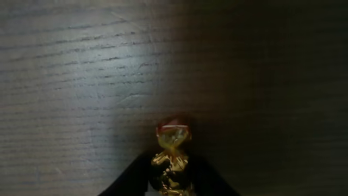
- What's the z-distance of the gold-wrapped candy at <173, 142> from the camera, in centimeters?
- 8.5 centimetres.
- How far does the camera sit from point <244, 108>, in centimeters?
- 9.0 centimetres.
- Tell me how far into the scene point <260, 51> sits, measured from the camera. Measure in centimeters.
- 8.3 centimetres.
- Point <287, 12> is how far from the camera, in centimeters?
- 7.9 centimetres.
